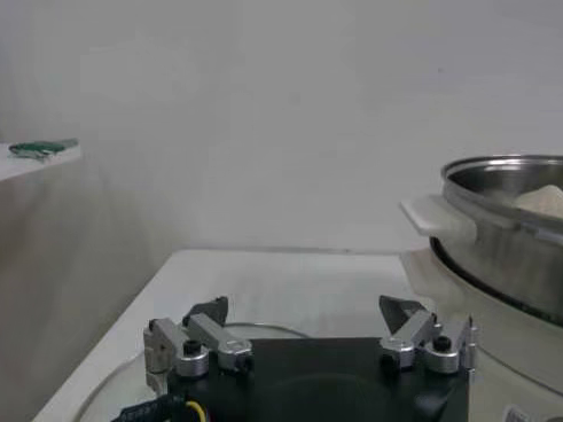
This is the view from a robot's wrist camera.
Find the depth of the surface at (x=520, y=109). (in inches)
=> 23.9 in
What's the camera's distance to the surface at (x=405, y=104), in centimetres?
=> 62.1 cm
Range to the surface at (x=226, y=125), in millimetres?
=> 661 mm
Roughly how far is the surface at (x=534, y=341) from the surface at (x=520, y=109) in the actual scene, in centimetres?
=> 48.0 cm
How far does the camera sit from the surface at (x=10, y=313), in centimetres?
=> 83.1 cm
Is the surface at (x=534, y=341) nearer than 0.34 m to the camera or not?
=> Yes
